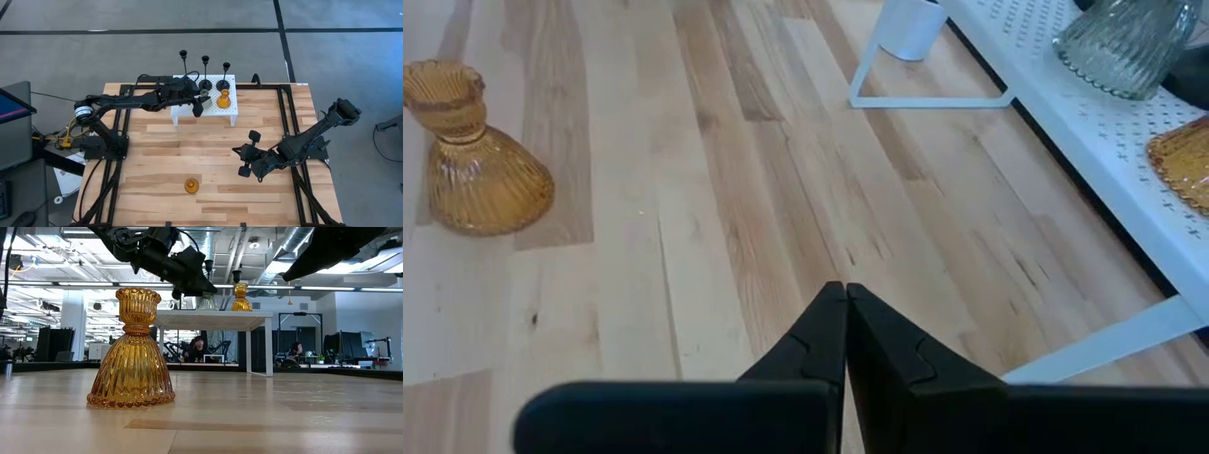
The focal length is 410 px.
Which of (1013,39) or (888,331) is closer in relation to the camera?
(888,331)

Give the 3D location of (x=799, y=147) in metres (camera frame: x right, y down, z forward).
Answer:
(-0.008, -0.077, 0.374)

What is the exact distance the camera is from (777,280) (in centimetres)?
29.1

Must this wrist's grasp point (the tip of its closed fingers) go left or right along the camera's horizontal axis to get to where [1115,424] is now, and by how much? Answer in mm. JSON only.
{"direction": "right", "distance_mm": 17}

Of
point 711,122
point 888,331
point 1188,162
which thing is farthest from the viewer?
point 711,122

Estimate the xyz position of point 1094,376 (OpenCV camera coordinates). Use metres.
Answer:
(0.223, 0.113, 0.315)

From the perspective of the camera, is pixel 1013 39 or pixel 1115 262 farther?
pixel 1115 262

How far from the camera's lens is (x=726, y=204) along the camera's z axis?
317 mm

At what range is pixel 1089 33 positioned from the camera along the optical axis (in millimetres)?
236

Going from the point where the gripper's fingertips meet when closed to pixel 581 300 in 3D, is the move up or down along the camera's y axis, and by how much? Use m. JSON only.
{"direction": "down", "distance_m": 0.024}

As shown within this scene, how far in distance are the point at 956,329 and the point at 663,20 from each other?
417mm

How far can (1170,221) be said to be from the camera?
0.186 metres

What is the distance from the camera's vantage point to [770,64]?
1.423ft

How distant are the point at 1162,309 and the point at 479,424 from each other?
0.333 m

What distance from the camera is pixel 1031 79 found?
23.4 cm

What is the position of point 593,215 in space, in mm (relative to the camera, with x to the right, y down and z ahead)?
(-149, -11, 283)

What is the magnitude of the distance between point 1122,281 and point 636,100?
0.476 metres

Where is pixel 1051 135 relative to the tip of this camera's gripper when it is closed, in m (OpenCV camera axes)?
(0.123, -0.071, 0.114)

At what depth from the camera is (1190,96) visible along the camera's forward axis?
269 mm

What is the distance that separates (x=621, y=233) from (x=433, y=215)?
4.29 inches

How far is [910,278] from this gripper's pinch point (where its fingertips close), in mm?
225

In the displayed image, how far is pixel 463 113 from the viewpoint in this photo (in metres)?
0.213

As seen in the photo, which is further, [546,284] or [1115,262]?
[1115,262]

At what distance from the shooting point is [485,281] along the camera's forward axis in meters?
0.240

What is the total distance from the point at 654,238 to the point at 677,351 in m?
0.082

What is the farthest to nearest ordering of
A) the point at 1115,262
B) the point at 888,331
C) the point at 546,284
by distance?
1. the point at 1115,262
2. the point at 546,284
3. the point at 888,331

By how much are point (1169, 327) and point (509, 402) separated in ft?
1.060
